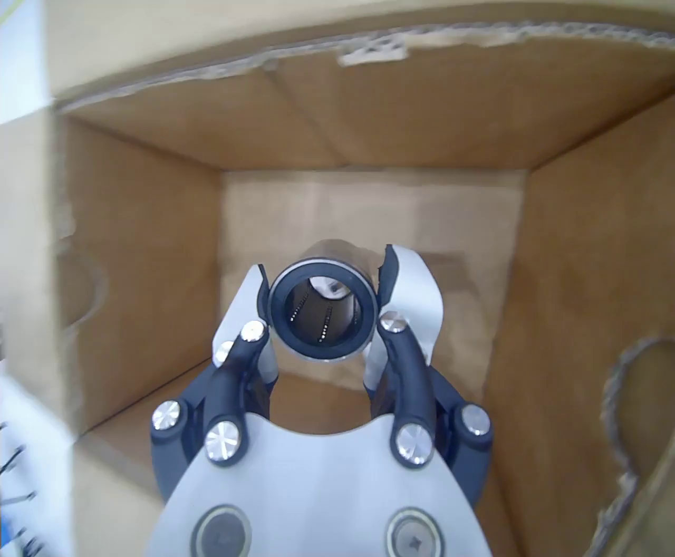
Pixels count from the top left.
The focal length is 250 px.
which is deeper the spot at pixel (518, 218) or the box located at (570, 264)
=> spot at pixel (518, 218)
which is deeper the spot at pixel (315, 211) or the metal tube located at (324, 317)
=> spot at pixel (315, 211)
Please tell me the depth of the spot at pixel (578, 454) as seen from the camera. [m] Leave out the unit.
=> 0.094
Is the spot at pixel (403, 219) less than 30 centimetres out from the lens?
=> Yes.
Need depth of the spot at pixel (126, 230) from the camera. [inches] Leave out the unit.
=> 7.5
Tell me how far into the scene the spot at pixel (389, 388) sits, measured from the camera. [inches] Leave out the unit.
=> 2.9
